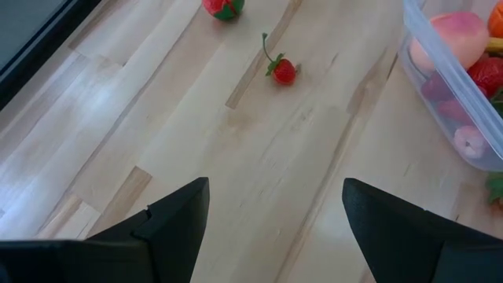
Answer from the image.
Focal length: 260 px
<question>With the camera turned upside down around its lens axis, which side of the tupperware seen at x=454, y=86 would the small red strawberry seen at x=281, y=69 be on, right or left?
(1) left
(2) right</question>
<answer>(2)</answer>
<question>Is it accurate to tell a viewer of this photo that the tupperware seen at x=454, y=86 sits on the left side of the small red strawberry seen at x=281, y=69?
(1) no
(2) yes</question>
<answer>(1)</answer>
